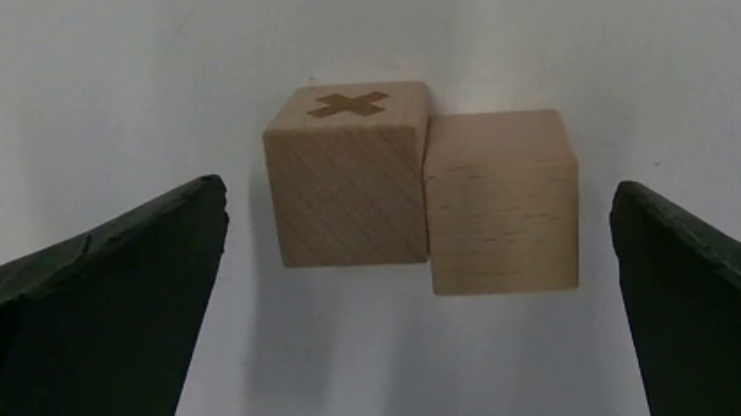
Suppose two copies of the plain cube located at (503, 201) slid sideways at the same speed in opposite directions. Which way, left or right, is the one that exits the photo last going? Return JSON. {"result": "left"}
If you trim the photo inward from its right edge, which gets cut off first, the plain cube located at (503, 201) or the cross located at (348, 175)? Return JSON. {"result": "the plain cube"}
